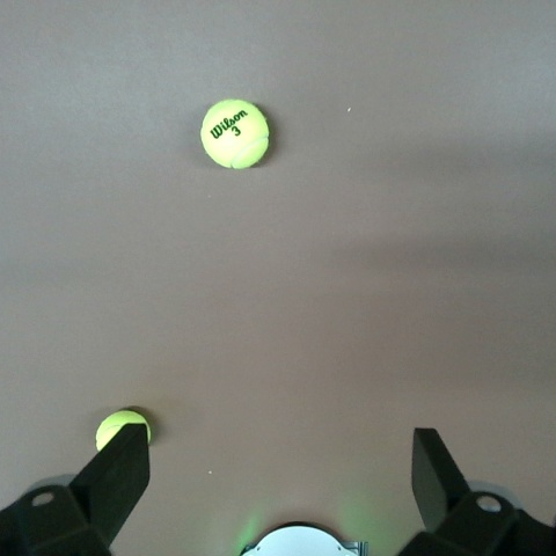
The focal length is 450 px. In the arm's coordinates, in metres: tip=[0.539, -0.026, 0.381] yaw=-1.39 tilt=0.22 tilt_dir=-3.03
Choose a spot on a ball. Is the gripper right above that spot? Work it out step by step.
Ball: pixel (234, 132)
Spot straight below the gripper: (305, 236)
Gap right in the picture ≈ -0.065 m
Gap up in the picture ≈ 0.118 m
Picture right, in the arm's axes = (cos(yaw), sin(yaw)) = (cos(-1.39), sin(-1.39)) = (0.180, -0.984)
Picture up, in the arm's axes = (-sin(yaw), cos(yaw)) = (0.984, 0.180)
Move = gap right * picture right + gap up * picture up = -0.065 * (0.180, -0.984) + 0.118 * (0.984, 0.180) = (0.104, 0.085) m
Target = tip + move = (0.539, -0.026) + (0.104, 0.085) = (0.643, 0.059) m
Length of the move = sqrt(0.104^2 + 0.085^2) = 0.134 m
Lined up (within 0.02 m)? 0.134 >= 0.02, so no
